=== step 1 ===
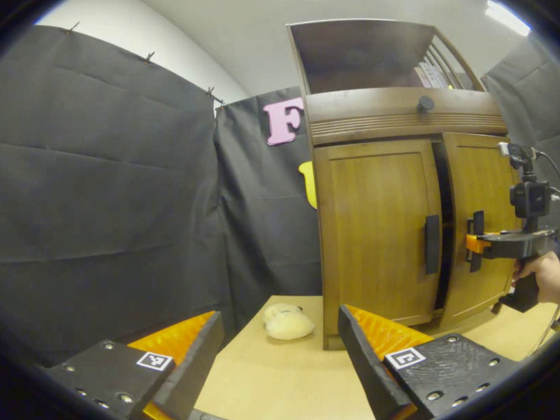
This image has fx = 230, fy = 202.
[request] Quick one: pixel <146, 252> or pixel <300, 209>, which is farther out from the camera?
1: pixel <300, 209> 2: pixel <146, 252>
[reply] 1
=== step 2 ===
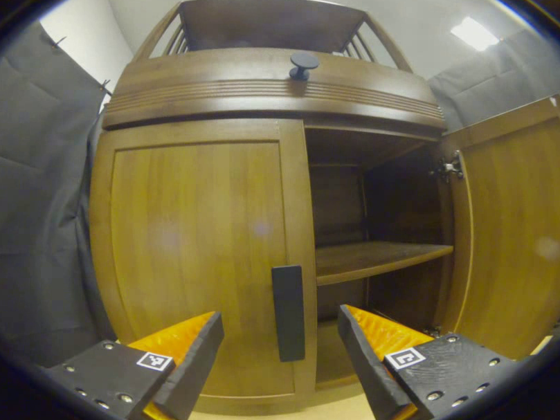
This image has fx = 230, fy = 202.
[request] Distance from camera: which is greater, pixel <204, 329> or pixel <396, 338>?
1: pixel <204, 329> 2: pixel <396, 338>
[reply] 1
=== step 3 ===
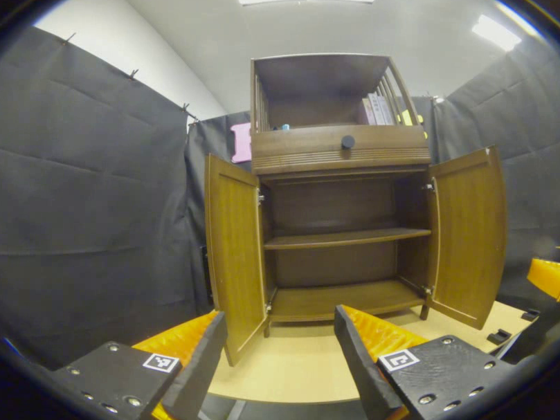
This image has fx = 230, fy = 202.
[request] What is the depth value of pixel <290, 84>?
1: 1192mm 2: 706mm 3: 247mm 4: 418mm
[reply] 2
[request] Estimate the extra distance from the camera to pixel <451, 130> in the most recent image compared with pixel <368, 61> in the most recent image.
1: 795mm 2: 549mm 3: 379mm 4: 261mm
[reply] 3
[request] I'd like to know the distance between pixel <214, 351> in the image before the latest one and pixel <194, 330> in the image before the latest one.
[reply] 26mm
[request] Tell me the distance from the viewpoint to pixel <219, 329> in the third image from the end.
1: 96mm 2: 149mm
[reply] 2
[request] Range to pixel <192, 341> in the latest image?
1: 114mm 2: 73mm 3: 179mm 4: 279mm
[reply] 1
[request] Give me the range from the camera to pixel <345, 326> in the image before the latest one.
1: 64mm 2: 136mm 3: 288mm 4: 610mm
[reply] 2
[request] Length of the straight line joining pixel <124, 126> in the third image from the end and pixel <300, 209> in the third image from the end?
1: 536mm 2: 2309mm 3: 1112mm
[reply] 3
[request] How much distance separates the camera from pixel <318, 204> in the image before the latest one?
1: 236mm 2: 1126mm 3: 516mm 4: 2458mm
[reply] 3
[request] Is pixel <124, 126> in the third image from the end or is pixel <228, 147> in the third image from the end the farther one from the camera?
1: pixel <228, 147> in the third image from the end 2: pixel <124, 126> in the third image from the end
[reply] 1
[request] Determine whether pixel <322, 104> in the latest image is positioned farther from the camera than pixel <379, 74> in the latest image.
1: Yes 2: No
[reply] 1
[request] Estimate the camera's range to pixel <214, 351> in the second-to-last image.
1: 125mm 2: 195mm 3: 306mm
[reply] 1
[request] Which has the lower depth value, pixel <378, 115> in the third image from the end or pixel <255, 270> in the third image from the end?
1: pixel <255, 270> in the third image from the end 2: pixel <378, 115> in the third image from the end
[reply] 2
